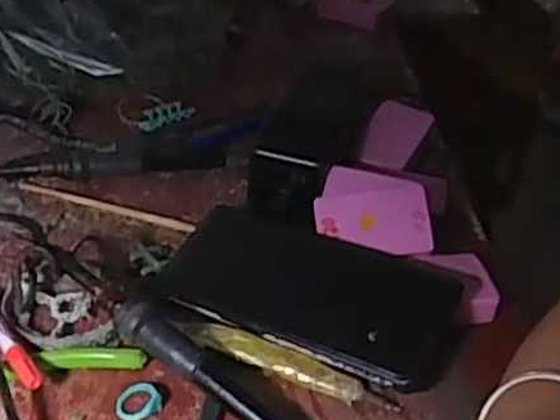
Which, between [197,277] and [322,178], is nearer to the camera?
[197,277]

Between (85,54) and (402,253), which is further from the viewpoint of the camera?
(85,54)

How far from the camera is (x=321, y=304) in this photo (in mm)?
458

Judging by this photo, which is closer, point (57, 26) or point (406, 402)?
point (406, 402)

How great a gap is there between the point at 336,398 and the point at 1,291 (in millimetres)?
201

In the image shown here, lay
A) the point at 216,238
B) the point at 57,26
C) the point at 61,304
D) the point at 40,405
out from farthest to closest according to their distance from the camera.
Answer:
the point at 57,26, the point at 216,238, the point at 61,304, the point at 40,405

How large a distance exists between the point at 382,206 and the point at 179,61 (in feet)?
0.785

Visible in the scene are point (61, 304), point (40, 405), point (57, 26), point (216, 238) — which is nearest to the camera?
point (40, 405)

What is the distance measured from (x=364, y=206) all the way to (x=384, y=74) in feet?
0.901

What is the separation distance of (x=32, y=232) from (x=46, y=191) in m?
0.044

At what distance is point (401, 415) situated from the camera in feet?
1.285

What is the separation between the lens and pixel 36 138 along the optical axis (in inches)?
22.74

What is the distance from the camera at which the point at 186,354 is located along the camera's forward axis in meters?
0.381

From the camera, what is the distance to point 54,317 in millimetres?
433

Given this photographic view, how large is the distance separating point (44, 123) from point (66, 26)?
0.281 ft

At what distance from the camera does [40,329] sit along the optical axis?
43.7cm

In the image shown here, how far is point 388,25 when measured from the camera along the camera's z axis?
2.782ft

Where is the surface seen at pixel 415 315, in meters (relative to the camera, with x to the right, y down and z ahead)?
(0.079, 0.061, 0.451)

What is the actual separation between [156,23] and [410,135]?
22.6cm

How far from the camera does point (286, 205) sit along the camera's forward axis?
20.22 inches

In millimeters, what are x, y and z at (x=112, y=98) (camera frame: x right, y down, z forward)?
(-141, -94, 652)

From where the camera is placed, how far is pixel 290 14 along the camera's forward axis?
2.775 ft

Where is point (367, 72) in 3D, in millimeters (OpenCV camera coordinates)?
(79, -124, 701)
